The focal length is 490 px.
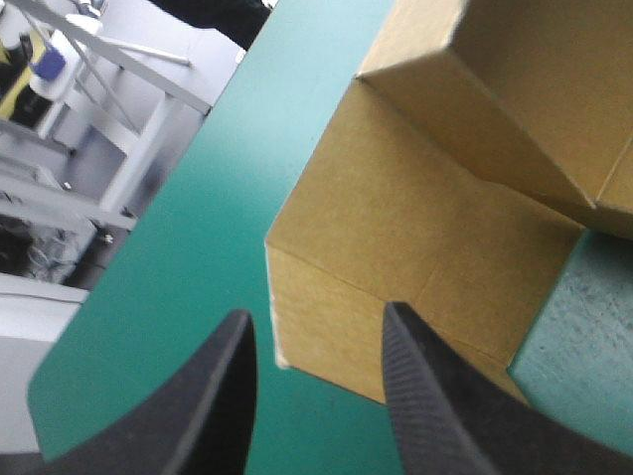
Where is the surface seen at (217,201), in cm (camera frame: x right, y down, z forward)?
(-11.2, -4.1, 54.9)

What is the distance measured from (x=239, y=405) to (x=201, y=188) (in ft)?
1.63

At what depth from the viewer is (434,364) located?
0.09m

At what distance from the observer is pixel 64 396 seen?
1.986 feet

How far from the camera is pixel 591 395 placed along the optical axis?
0.980 ft

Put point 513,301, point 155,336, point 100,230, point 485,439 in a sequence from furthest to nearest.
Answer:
1. point 100,230
2. point 155,336
3. point 513,301
4. point 485,439

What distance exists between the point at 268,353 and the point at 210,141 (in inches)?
10.87

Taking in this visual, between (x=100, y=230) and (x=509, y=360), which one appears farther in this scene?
(x=100, y=230)

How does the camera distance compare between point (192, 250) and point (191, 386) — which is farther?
point (192, 250)

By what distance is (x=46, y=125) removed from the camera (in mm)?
2951

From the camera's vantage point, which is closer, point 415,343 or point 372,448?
point 415,343

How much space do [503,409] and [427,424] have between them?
13 mm

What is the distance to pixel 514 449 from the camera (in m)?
0.06

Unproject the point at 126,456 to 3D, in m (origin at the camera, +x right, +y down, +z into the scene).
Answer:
(-0.024, 0.028, 0.064)

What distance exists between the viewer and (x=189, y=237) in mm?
560

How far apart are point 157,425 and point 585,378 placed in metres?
0.30

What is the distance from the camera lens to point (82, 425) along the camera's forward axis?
56.8 cm

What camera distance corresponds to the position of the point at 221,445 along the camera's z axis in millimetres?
85

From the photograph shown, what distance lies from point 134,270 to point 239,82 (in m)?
0.26

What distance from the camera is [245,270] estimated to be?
19.40 inches

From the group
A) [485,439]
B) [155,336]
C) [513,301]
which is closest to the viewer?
[485,439]

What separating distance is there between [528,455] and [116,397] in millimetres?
564

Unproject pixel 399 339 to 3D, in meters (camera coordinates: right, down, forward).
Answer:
(0.017, 0.020, 0.100)
